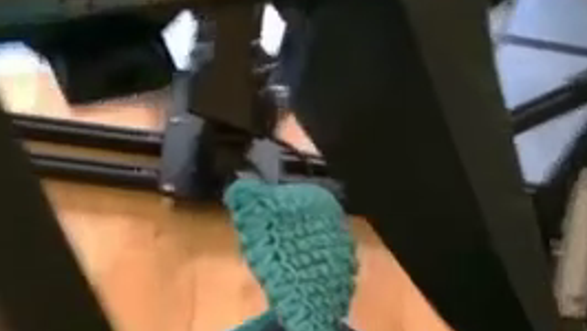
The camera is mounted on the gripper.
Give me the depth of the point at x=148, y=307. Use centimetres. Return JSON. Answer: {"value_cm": 62.9}
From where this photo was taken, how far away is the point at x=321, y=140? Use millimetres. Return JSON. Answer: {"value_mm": 140}
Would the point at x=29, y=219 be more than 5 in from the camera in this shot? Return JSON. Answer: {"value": false}
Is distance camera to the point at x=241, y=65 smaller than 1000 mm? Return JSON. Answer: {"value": true}
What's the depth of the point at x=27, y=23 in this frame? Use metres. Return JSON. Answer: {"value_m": 0.118}
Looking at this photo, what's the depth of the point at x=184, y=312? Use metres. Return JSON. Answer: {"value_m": 0.634}
